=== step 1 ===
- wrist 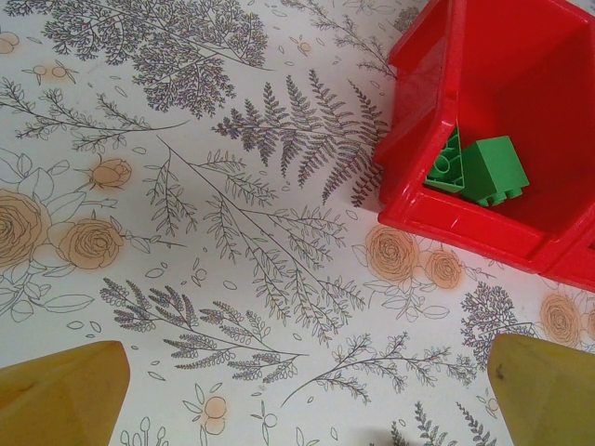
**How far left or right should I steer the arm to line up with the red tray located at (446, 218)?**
Right 0.084 meters

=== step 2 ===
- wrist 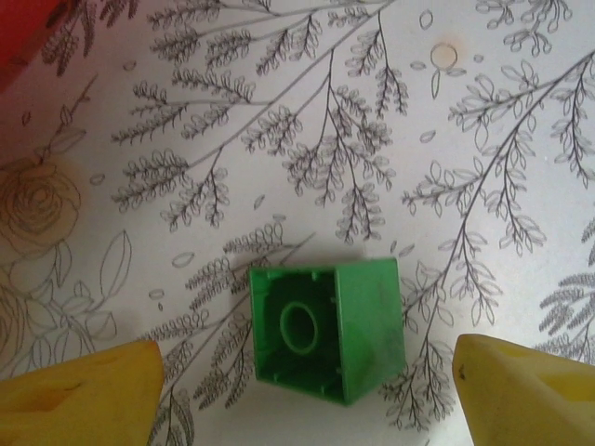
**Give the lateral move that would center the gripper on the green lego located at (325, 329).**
Right 0.004 meters

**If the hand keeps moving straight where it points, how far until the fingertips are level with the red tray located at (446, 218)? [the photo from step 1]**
About 0.124 meters

